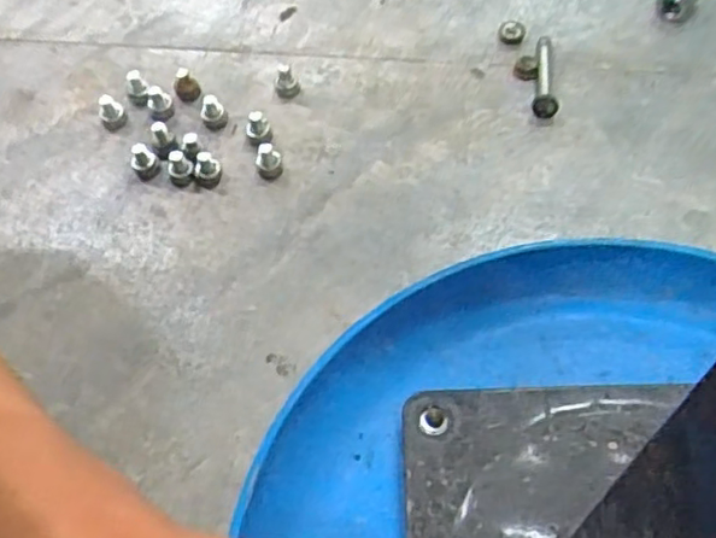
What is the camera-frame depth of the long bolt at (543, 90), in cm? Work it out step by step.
Opposite edges: (545, 36), (545, 120)
Actual size across the line of sight ≈ 4.7 cm
Size in pixels = 120 − 36 = 84 px
Focal length ≈ 750 px
Distance = focal length × actual size / size in pixels = 750 × 4.7 / 84 = 42.0 cm
